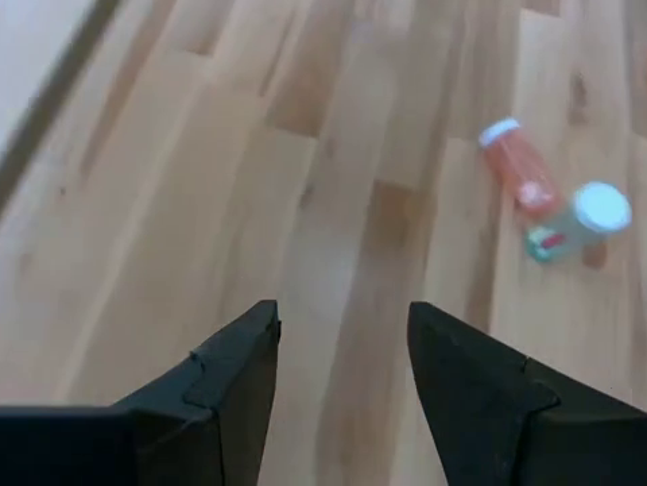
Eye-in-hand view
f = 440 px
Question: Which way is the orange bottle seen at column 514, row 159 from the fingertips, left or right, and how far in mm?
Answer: right: 122 mm

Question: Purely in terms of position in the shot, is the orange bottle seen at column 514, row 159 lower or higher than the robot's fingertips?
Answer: higher

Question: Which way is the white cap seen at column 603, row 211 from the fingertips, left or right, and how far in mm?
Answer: right: 140 mm

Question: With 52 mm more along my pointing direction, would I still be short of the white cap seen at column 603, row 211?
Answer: yes

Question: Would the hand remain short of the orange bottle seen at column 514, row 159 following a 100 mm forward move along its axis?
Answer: yes

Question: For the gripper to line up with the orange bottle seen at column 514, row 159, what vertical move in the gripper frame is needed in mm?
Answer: up: 11 mm

